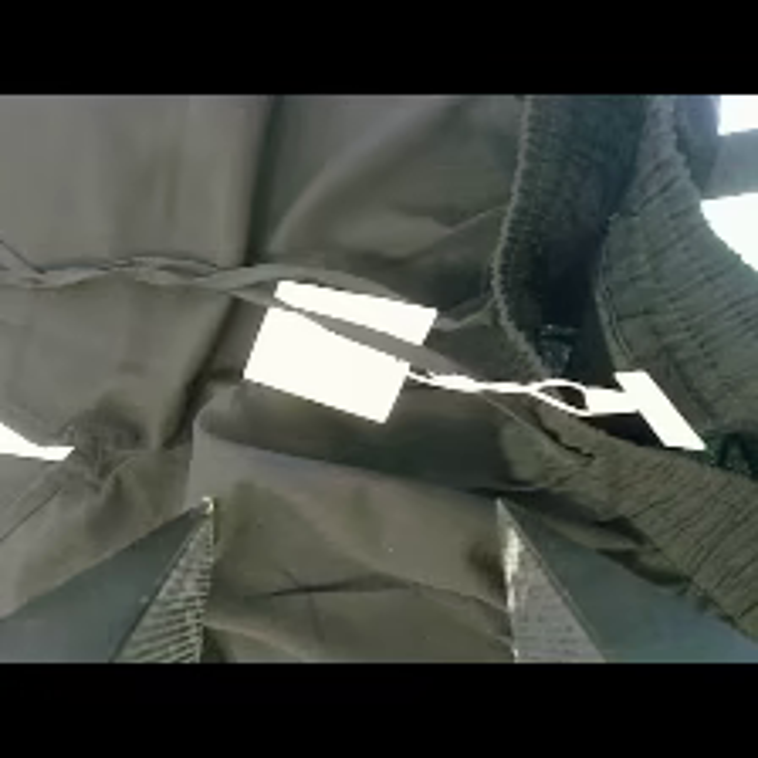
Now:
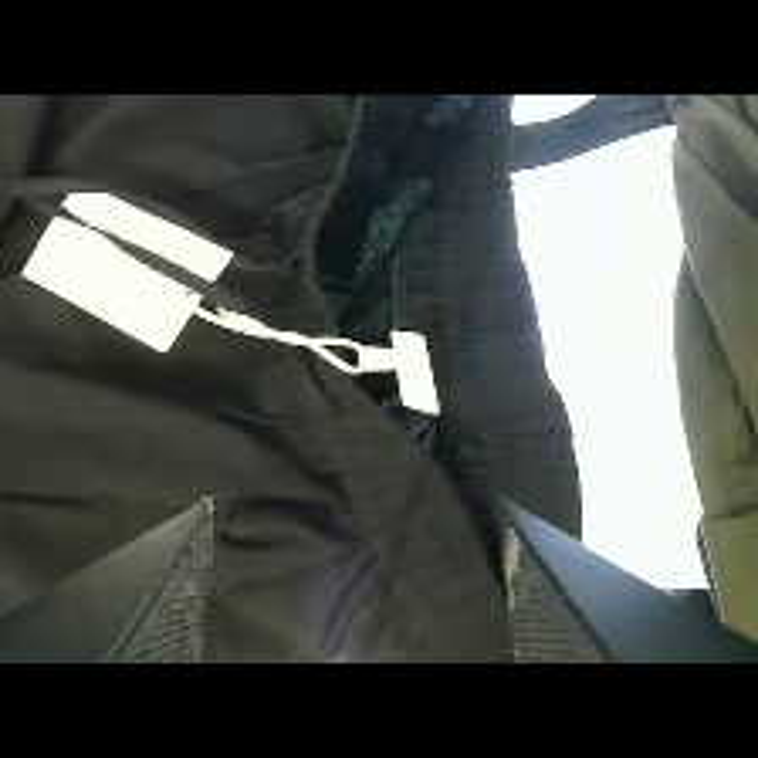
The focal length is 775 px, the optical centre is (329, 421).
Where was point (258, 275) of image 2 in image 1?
[471, 325]
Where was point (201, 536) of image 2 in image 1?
on the gripper
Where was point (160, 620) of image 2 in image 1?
on the gripper
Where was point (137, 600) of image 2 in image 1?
on the gripper
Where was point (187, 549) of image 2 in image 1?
on the gripper
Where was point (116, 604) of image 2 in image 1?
on the gripper
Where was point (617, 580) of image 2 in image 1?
on the gripper
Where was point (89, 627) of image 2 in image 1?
on the gripper
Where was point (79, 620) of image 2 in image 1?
on the gripper
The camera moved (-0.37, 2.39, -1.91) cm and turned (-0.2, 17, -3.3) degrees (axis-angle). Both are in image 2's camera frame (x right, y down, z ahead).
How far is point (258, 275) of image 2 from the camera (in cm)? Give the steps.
Same point in image 1: (471, 325)
Lens distortion: small
Without the rotation = (471, 325) rotated by (0.2, -17, 3.3) degrees = (245, 325)
Shift in y = 325 - 275 = 50 px
Pixels from centre = 325 - 421 = -96 px
Depth = (focal length * move down - pixels from centre * move ahead) / shift = (775 * 2.39 - (-96) * (-1.91)) / 50 = (1852.25 - 183.36) / 50 = 1668.89 / 50 = 33.4 cm
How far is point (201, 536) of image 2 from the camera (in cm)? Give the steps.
Same point in image 1: it moves with the camera, so can't triangulate
Depth by eye: about 15.4 cm
